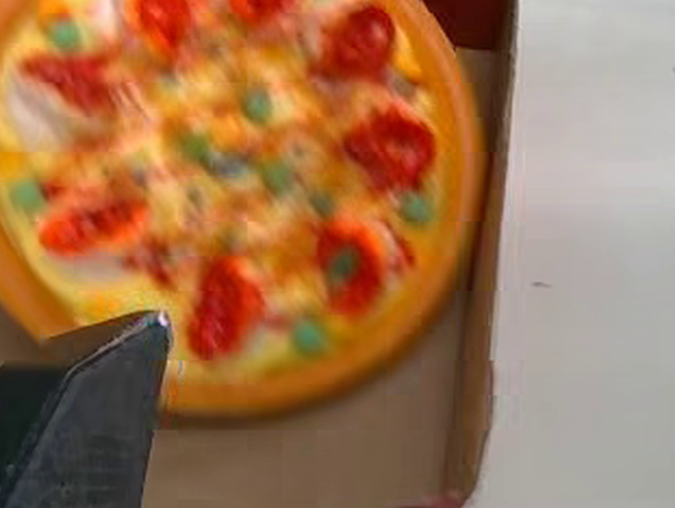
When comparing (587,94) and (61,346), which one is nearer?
(61,346)

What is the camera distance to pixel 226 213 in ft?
0.863

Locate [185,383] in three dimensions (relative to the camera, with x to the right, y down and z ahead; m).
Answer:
(-0.043, 0.037, 0.247)

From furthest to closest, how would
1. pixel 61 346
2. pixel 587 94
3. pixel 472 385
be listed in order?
1. pixel 587 94
2. pixel 472 385
3. pixel 61 346

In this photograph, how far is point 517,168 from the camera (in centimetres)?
31.1

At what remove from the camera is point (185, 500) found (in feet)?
0.797

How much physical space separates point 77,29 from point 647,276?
200 mm

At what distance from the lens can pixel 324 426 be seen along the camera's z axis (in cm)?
25.4

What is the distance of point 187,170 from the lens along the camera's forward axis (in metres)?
0.265

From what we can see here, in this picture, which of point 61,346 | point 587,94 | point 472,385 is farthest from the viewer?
point 587,94

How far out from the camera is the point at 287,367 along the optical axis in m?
0.251

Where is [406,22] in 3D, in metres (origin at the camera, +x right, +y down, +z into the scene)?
(0.023, -0.076, 0.283)

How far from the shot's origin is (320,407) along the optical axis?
0.846ft

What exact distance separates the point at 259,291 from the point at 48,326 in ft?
0.197

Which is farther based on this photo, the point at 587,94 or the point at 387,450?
the point at 587,94

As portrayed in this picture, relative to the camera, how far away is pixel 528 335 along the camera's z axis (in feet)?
0.885

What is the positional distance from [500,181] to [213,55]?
3.91 inches

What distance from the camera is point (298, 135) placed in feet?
0.897

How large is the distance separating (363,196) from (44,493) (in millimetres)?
208

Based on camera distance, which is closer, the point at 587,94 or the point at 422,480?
the point at 422,480

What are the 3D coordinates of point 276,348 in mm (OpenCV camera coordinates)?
(-17, 28, 252)

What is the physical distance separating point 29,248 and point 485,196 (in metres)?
0.143

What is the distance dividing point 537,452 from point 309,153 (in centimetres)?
11.5
